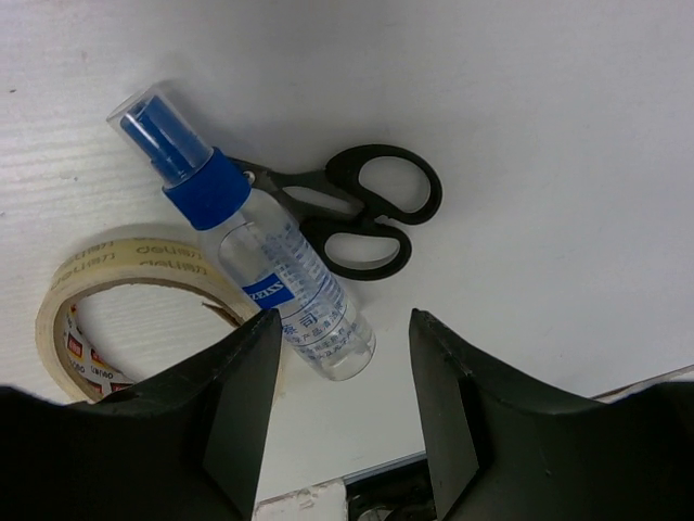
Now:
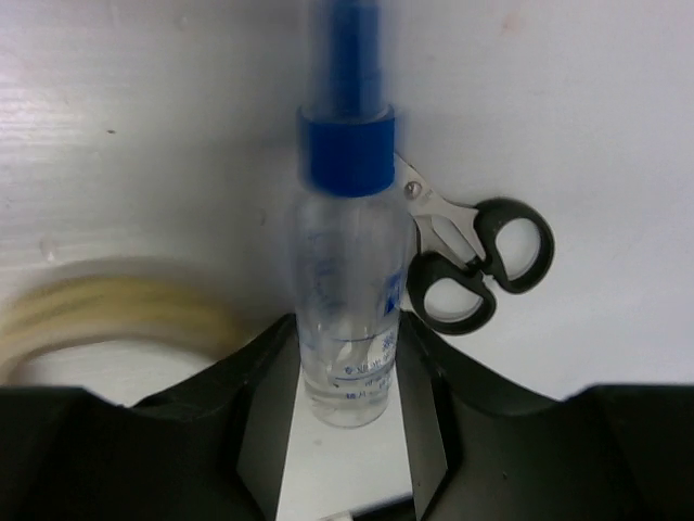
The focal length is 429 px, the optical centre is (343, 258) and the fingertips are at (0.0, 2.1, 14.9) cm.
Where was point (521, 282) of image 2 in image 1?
[425, 211]
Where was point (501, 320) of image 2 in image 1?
[422, 251]
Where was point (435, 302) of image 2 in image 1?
[349, 256]
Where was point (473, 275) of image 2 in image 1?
[360, 222]
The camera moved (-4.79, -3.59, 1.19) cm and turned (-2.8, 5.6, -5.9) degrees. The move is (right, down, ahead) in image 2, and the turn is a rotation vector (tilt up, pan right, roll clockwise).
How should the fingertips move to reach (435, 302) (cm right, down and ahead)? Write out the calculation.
In image 1: (349, 256)
Lens distortion: small
With the camera's turn undone = (349, 256) rotated by (2.8, -5.6, 5.9) degrees = (308, 233)
Parallax in x = 308 - 435 = -127 px
Pixels from centre = 308 - 343 = -35 px
Depth = (focal length × move right - pixels from centre × move ahead) / parallax = (429 × (-4.79) - (-35) × 1.19) / (-127) = (-2054.91 - (-41.65)) / (-127) = -2013.26 / (-127) = 15.9 cm
Right of the camera = (x - centre x) × depth / focal length = (435 - 343) × 15.9 / 429 = 3.4 cm
Down from the camera = (y - centre y) × depth / focal length = (302 - 258) × 15.9 / 429 = 1.6 cm
From the fingertips = (right, down, depth) - fingertips = (3.4, 1.6, 15.9) - (0.0, 2.1, 14.9) = (3.4, -0.5, 1.0) cm
Would closing now pinch that exact spot? maybe
